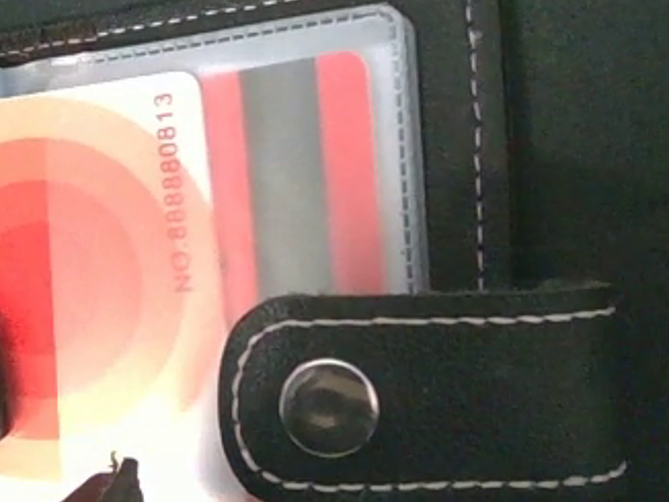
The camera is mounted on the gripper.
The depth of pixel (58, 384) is 0.113 m.
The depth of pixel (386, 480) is 0.069 m.
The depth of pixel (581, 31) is 0.095 m.
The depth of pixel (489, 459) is 0.068 m.
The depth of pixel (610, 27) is 0.094 m.
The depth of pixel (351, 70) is 0.102 m.
